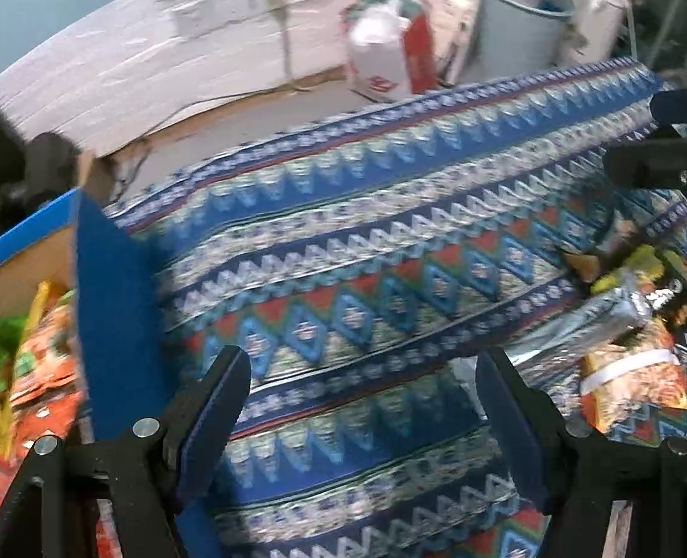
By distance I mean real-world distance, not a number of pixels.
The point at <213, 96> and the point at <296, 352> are 32 inches apart.
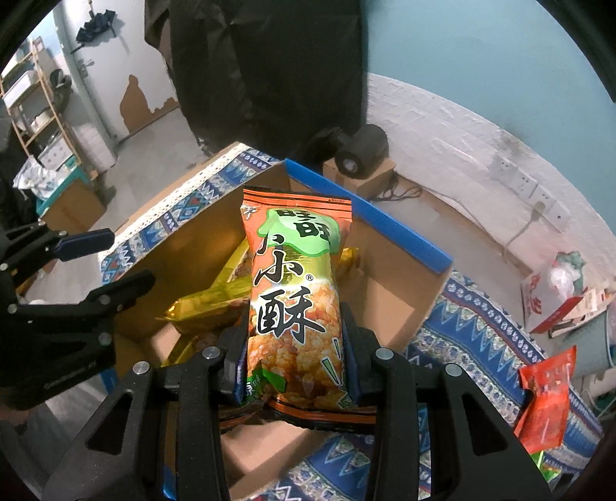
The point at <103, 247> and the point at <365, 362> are 8 inches apart.
